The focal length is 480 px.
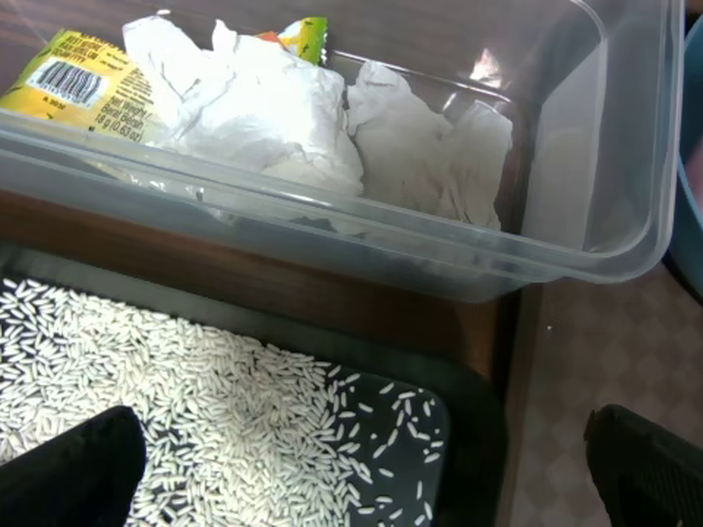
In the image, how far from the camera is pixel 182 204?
0.634 ft

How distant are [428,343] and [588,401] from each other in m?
0.075

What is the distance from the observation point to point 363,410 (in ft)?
0.649

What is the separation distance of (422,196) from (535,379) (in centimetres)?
9.5

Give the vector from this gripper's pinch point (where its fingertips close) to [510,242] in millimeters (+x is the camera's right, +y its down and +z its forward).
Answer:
(41, -39, 30)

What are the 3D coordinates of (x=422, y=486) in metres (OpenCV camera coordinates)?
(0.029, 0.091, 0.192)

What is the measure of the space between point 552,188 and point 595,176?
32 millimetres

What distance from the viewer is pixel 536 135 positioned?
228 mm

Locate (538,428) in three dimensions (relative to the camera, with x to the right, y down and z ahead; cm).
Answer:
(8.0, 7.1, 20.2)

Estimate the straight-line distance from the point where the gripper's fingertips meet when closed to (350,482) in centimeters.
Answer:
11.0

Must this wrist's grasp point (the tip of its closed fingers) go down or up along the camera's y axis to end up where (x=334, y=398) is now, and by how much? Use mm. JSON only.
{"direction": "down", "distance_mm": 23}

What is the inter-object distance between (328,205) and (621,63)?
4.78 inches

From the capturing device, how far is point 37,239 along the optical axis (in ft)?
0.696

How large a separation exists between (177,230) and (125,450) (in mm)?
139

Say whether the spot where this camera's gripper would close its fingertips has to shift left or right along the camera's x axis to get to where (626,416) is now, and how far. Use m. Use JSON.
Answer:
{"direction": "right", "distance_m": 0.048}

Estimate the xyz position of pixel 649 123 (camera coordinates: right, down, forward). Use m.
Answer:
(0.090, -0.042, 0.140)

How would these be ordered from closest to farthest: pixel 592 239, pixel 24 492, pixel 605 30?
pixel 24 492
pixel 592 239
pixel 605 30

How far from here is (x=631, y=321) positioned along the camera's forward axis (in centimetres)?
21.8

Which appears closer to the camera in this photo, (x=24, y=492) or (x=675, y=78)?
(x=24, y=492)

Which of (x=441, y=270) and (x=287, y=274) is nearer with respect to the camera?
(x=441, y=270)

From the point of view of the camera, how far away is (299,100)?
0.198 meters

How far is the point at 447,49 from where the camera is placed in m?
0.228

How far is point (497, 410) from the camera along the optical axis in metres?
0.177

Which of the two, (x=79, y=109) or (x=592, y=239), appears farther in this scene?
(x=79, y=109)

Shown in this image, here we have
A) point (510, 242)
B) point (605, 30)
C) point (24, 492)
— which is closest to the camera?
point (24, 492)

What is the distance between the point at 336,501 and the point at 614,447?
0.429ft

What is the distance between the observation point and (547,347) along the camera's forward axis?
211mm
